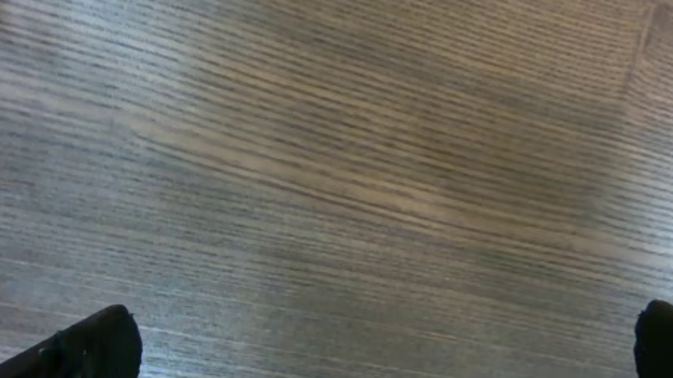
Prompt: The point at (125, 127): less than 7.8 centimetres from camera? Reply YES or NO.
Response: NO

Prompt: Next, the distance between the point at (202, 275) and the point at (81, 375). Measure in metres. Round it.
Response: They're about 0.08 metres apart.

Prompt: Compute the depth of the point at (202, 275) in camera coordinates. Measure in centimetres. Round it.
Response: Looks like 17 centimetres.

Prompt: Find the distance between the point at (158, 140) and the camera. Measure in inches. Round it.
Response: It's 6 inches away.

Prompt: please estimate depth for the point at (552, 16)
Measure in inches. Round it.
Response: 6 inches from the camera.

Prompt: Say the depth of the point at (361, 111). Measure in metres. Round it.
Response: The point at (361, 111) sits about 0.16 metres away.

